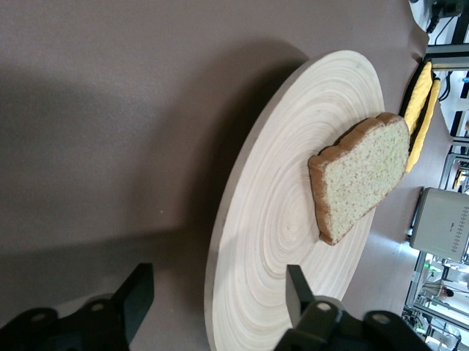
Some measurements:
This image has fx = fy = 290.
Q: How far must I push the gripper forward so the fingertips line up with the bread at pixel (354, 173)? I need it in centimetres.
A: 14.5
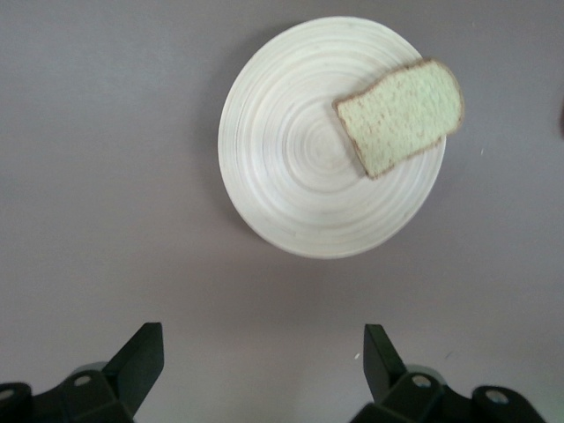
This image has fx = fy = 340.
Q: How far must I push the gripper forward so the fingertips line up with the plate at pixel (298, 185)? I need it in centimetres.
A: 32.0
